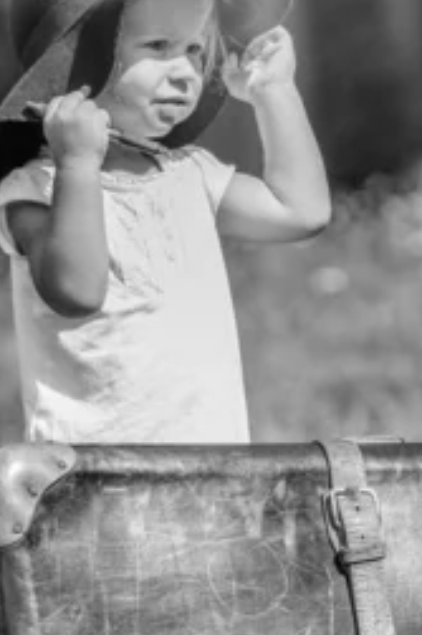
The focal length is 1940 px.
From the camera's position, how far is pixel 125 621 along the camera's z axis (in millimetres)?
2648

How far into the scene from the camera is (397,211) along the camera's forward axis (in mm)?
10681

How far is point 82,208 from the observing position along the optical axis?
2.72 meters

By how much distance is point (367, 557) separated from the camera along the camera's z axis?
8.91ft

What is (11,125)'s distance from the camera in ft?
9.52

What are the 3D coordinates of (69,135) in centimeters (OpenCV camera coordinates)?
(-20, -26, 274)

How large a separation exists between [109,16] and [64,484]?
0.73 metres

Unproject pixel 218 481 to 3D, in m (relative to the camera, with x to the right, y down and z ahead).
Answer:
(0.01, 0.23, 2.71)

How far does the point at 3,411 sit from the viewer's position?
25.0 feet

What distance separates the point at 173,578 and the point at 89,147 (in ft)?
2.00

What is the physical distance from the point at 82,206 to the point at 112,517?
0.43m

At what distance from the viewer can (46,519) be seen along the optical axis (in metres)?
2.63

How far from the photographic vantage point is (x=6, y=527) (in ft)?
8.52

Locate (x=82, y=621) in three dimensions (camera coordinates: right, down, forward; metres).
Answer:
(-0.17, 0.41, 2.63)

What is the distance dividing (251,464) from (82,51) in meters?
0.69

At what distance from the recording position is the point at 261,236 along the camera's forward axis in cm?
309

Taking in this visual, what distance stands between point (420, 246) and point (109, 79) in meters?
6.55

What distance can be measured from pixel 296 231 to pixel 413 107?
11339 millimetres
